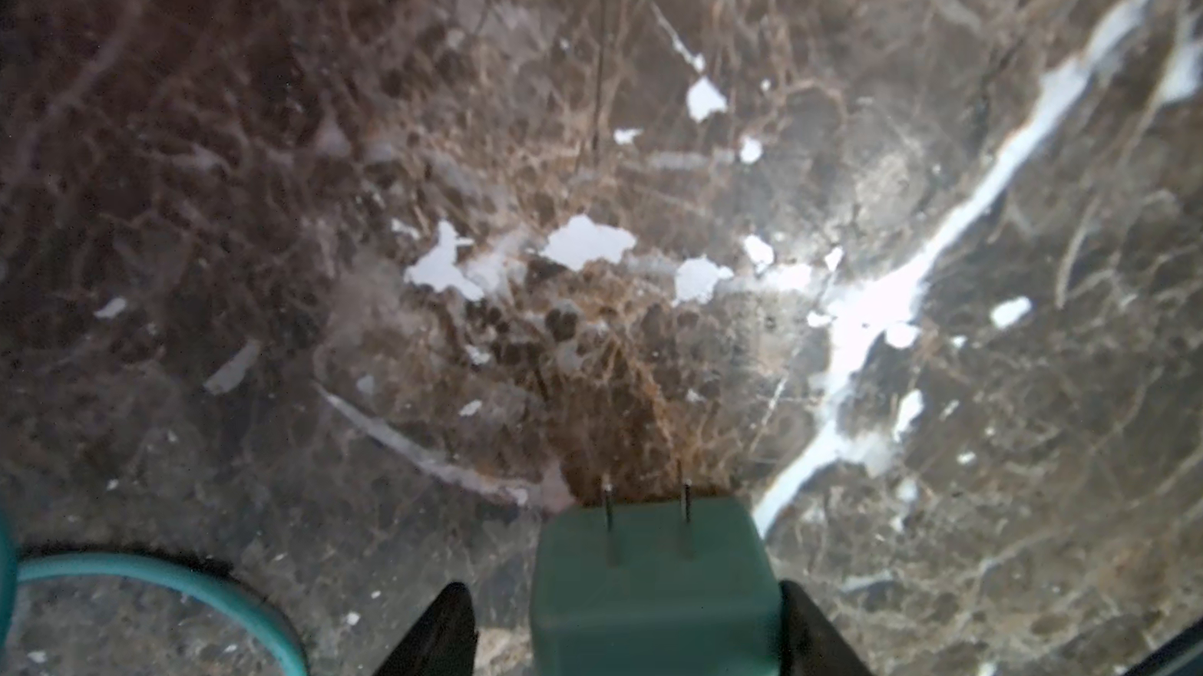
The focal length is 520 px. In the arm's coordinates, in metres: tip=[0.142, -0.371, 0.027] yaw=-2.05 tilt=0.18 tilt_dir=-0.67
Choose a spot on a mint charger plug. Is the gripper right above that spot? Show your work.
Mint charger plug: pixel (652, 649)
Where the gripper would land: (617, 608)
Error right in the picture ≈ 0.006 m
Error up in the picture ≈ 0.004 m
Picture right, in the arm's axes = (cos(yaw), sin(yaw)) = (cos(-2.05), sin(-2.05)) = (-0.461, -0.887)
Picture up, in the arm's axes = (-sin(yaw), cos(yaw)) = (0.887, -0.461)
Move = error right × picture right + error up × picture up = 0.006 × (-0.461, -0.887) + 0.004 × (0.887, -0.461) = (0.001, -0.007) m
Goal = tip + move = (0.142, -0.371) + (0.001, -0.007) = (0.143, -0.378) m
Length of the move = √(0.001² + (-0.007)²) = 0.007 m
Lined up (within 0.02 m)? 0.007 < 0.02, so yes
